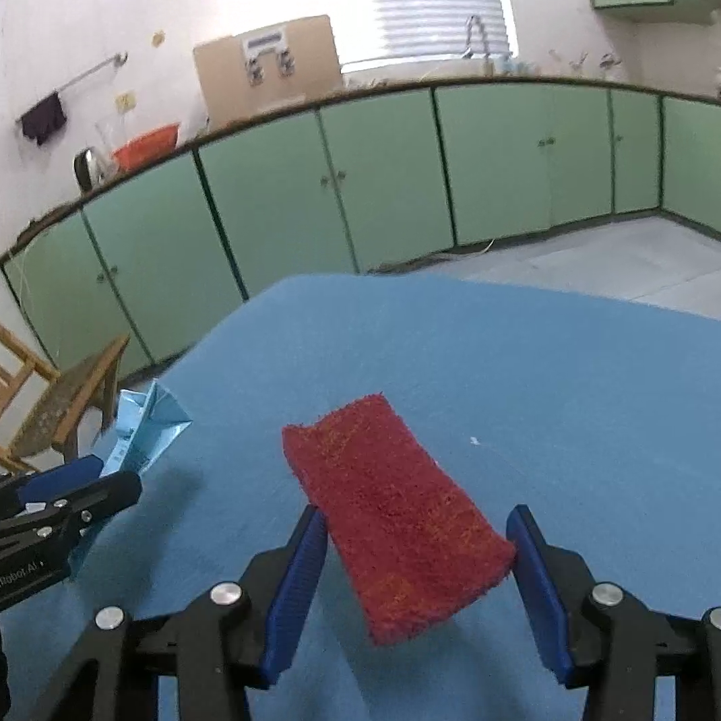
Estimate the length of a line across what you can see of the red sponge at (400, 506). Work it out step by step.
Physical size ≈ 4.2 cm
Edges: (331, 540), (454, 481)
Size in the image = √((454 − 331)² + (540 − 481)²) = 136 px
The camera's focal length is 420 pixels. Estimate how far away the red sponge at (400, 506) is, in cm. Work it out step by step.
Distance from the camera = focal length × physical size / size in the image = 420 × 4.2 / 136 = 13.0 cm
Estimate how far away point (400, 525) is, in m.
0.118
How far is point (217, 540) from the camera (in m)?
0.201
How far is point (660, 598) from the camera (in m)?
0.141
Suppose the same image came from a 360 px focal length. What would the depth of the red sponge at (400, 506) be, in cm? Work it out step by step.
Distance from the camera = focal length × physical size / size in the image = 360 × 4.2 / 136 = 11.1 cm
